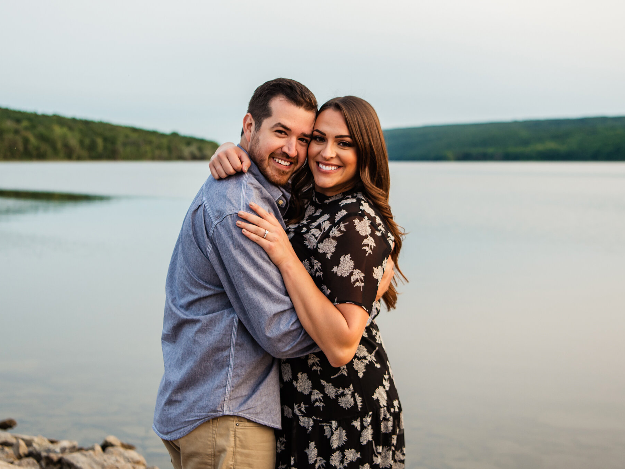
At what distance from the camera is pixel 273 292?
1.98m

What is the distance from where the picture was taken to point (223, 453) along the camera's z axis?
202 centimetres

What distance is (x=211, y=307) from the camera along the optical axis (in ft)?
6.85

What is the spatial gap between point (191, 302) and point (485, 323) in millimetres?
7471

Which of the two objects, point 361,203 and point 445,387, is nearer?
point 361,203

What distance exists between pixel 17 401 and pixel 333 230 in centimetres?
509

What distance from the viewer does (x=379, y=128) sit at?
2422 millimetres

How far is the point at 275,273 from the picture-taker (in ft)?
6.59

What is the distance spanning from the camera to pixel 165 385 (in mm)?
2145

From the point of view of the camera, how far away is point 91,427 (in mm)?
5300

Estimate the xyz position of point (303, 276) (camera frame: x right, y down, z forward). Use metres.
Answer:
(-0.03, 0.16, 2.04)

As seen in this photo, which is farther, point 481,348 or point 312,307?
point 481,348

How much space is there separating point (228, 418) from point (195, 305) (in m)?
0.45

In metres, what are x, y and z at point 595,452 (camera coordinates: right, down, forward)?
(2.71, 2.09, 5.10)

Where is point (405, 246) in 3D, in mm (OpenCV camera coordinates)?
(2627, 339, 15034)

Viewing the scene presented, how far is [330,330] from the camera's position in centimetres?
201

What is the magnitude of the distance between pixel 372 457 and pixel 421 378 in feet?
14.9

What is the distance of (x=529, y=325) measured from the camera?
8741 millimetres

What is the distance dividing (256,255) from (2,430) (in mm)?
4657

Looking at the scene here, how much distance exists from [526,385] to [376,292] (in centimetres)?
515

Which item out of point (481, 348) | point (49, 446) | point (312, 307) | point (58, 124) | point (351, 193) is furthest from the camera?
point (58, 124)

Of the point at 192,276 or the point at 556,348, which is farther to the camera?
the point at 556,348

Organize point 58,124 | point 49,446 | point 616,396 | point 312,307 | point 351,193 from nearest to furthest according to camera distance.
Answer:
point 312,307, point 351,193, point 49,446, point 616,396, point 58,124
